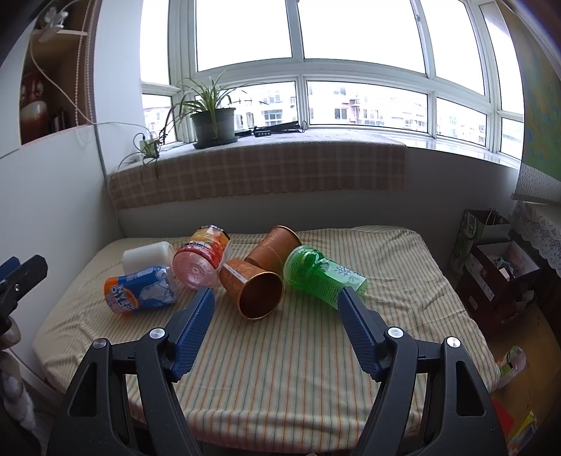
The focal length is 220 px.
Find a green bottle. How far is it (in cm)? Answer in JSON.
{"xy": [321, 276], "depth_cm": 27.7}
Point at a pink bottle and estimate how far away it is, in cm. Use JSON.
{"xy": [201, 257], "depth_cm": 30.8}
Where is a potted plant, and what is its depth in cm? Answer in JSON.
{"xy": [214, 119], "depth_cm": 53.8}
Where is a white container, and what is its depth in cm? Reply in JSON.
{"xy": [147, 257], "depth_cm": 33.1}
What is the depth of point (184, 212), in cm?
59.4
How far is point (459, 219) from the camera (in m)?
0.548
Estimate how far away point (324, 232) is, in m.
0.467
